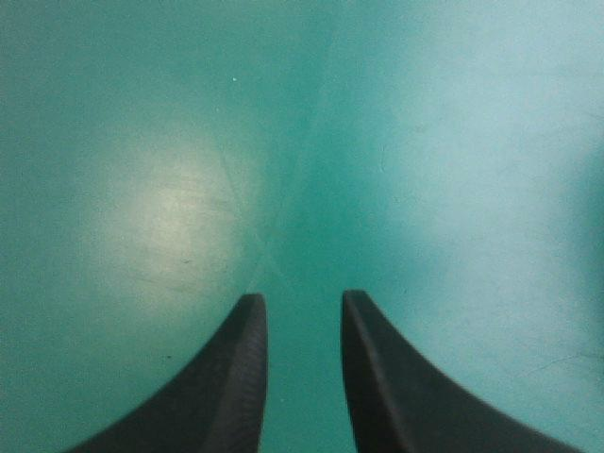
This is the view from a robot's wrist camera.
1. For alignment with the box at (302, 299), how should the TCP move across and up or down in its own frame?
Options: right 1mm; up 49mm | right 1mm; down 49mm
right 1mm; down 49mm
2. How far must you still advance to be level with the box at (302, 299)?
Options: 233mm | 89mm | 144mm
89mm
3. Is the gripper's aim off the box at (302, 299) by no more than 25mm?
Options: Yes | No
No
